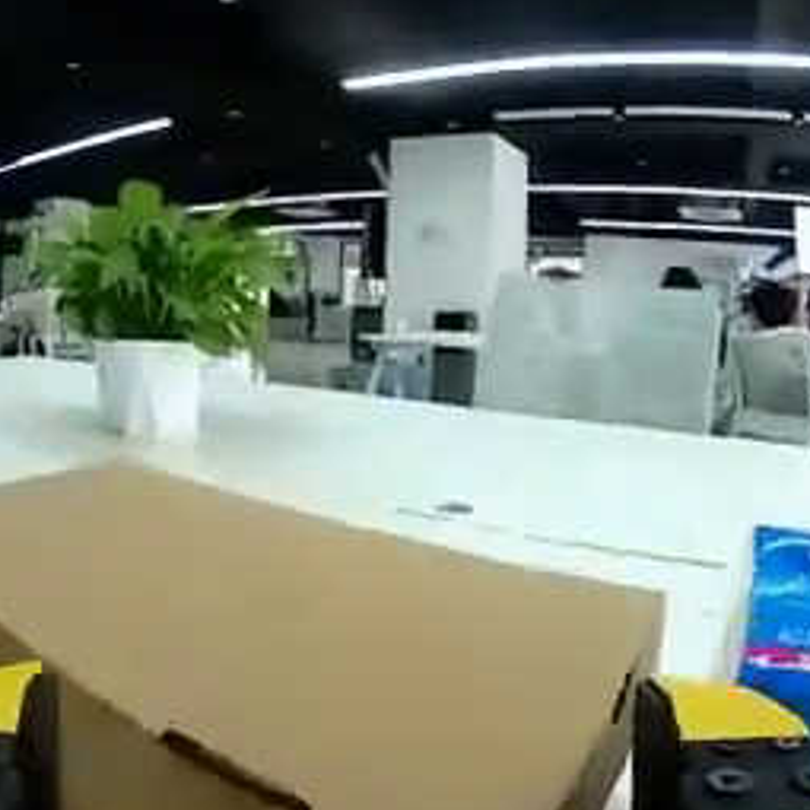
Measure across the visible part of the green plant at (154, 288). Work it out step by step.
Physical size ≈ 17.3 cm
Edge pixels: (141, 337), (177, 209)
Size in pixels = √((177 - 141)² + (337 - 209)²) = 133 px
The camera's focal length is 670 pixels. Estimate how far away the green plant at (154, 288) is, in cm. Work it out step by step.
Distance = focal length · physical size / size in pixels = 670 · 17.3 / 133 = 87.2 cm
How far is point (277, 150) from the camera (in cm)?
555.8
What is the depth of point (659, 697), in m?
0.097
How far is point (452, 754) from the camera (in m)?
0.123
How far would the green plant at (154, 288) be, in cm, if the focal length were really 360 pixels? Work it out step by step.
Distance = focal length · physical size / size in pixels = 360 · 17.3 / 133 = 46.8 cm
